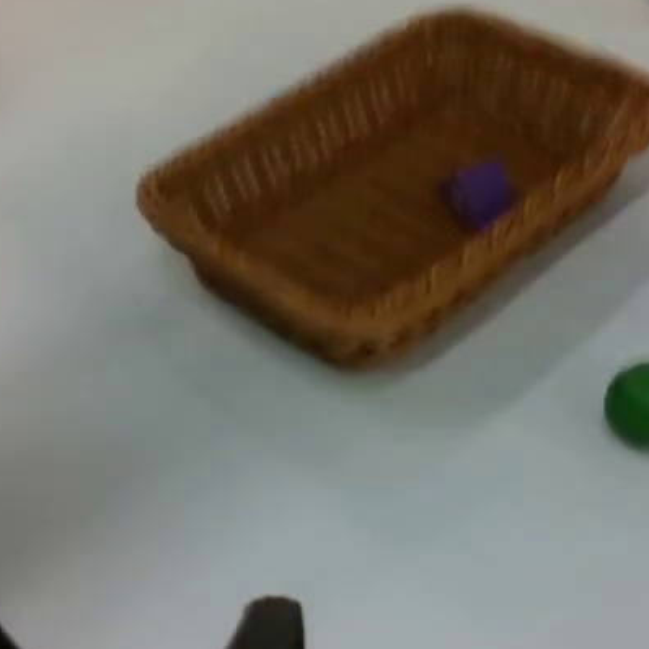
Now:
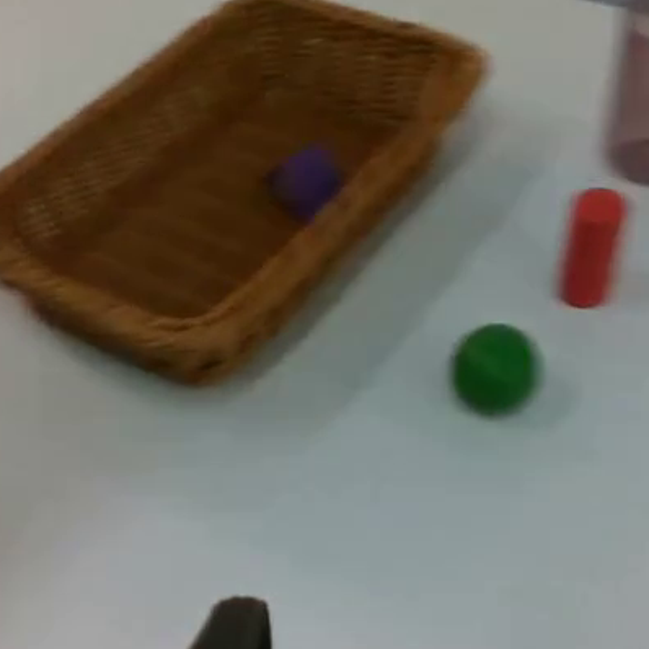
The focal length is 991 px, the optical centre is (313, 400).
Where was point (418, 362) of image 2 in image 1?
[571, 386]
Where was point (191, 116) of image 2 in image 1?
[374, 117]
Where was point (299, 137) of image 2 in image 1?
[477, 151]
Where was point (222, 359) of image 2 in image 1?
[377, 350]
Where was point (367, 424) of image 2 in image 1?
[512, 439]
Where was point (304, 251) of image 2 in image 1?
[475, 258]
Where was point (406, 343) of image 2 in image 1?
[562, 365]
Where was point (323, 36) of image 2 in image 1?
[518, 55]
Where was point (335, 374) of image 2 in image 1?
[485, 384]
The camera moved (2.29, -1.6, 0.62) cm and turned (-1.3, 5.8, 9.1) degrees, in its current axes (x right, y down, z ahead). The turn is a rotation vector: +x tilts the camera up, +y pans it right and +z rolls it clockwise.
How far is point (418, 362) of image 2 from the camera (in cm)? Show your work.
In image 1: (571, 386)
Lens distortion: small
Corrected for the turn = (571, 386) rotated by (1.3, -5.8, -9.1) degrees = (460, 332)
Parallax in x = 460 - 418 = 42 px
Pixels from centre = 460 - 313 = 147 px
Depth = (focal length * move right - pixels from centre * move ahead) / parallax = (991 * 2.29 - 147 * 0.62) / 42 = (2269.39 - 91.14) / 42 = 2178.25 / 42 = 51.9 cm
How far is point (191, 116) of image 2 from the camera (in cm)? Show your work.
In image 1: (374, 117)
Lens distortion: small
Corrected for the turn = (374, 117) rotated by (1.3, -5.8, -9.1) degrees = (226, 94)
Parallax in x = 226 - 191 = 35 px
Pixels from centre = 226 - 313 = -87 px
Depth = (focal length * move right - pixels from centre * move ahead) / parallax = (991 * 2.29 - (-87) * 0.62) / 35 = (2269.39 - (-53.94)) / 35 = 2323.33 / 35 = 66.4 cm
